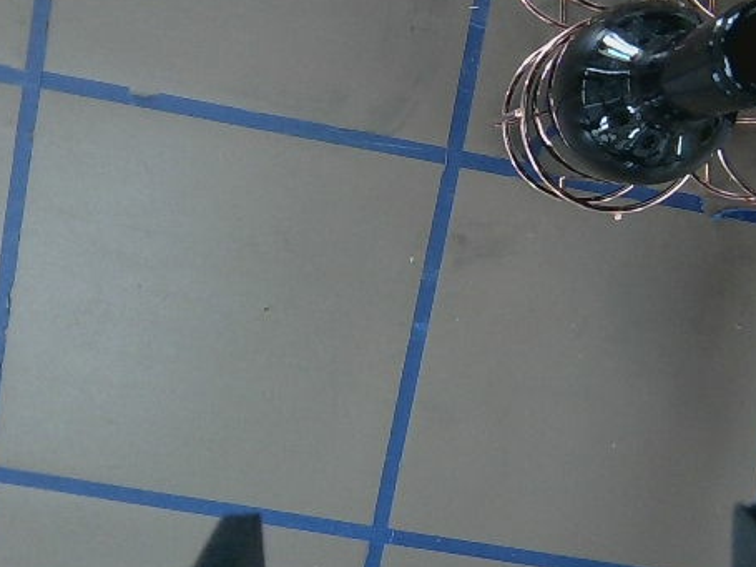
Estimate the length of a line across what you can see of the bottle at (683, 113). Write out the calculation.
Actual span ≈ 6.3 cm
Opposite edges: (683, 7), (683, 175)
Apparent span = 175 - 7 = 168 px
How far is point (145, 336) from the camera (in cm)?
45.7
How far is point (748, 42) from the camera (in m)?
0.200
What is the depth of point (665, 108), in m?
0.266
